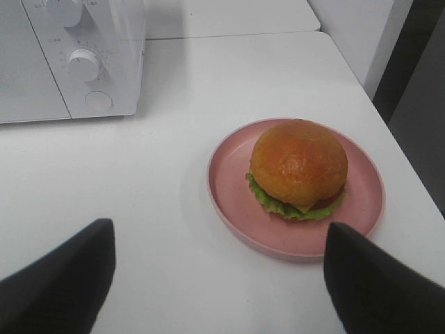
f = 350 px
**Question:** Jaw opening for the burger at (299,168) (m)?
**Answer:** About 0.093 m across.

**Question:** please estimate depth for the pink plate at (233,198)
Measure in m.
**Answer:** Around 0.405 m.

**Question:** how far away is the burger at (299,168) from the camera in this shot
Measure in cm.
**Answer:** The camera is 32.0 cm from the burger at (299,168).

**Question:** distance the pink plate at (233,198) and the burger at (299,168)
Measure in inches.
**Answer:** That's roughly 4.3 in.

